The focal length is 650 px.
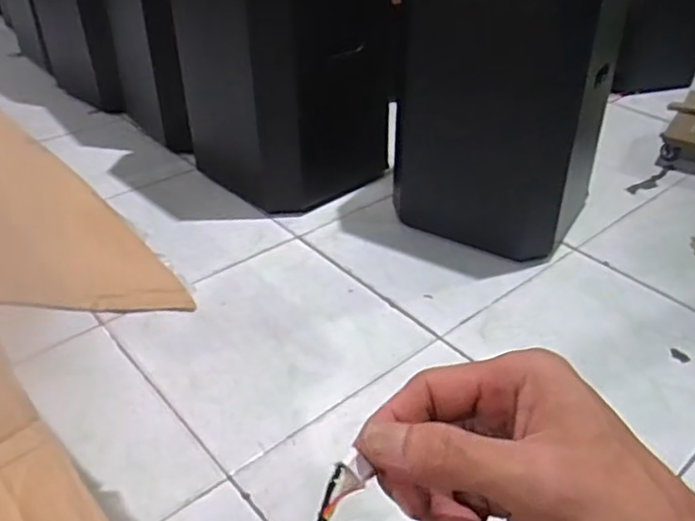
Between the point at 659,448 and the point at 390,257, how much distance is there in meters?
0.56

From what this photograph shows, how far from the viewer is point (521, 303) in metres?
1.12

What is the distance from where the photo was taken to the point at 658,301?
1.13 meters

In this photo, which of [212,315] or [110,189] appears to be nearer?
[212,315]

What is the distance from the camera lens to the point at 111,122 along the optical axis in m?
1.78

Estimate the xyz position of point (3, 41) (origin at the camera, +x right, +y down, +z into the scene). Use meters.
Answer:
(-1.174, -0.754, 2.292)

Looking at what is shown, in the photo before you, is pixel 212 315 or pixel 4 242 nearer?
pixel 4 242

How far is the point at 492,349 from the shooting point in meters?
1.05

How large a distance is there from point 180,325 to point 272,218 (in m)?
0.35

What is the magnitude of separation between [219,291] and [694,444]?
78.9 centimetres

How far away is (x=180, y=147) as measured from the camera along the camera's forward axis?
5.105 ft

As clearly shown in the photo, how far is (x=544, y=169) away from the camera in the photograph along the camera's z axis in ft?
3.68

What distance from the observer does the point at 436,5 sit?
3.439 ft

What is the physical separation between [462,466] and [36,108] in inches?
70.41

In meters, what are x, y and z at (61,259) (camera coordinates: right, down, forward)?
(-0.259, -0.002, 0.617)

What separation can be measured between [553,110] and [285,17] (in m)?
0.49

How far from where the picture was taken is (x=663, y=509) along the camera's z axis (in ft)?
0.68

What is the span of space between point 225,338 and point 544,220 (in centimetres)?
59.5

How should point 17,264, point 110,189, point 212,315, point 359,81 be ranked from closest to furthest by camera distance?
point 17,264
point 212,315
point 359,81
point 110,189

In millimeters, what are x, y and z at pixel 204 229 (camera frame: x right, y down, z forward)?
(-284, -63, 1333)

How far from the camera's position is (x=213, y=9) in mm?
1180

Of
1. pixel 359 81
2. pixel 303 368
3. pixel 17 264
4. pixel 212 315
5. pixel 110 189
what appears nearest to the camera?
pixel 17 264
